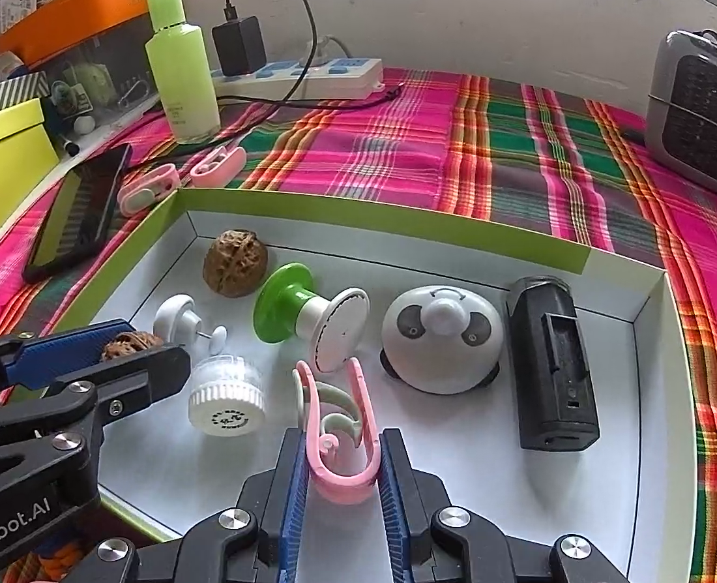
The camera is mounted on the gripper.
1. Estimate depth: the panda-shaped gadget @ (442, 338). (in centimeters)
13.6 centimeters.
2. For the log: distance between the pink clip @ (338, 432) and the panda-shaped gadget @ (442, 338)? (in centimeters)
4.9 centimeters.
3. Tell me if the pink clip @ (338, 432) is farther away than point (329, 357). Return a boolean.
False
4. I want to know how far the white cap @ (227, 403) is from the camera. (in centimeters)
11.9 centimeters.
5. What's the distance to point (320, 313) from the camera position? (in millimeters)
136 millimeters.
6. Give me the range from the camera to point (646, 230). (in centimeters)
20.4 centimeters.
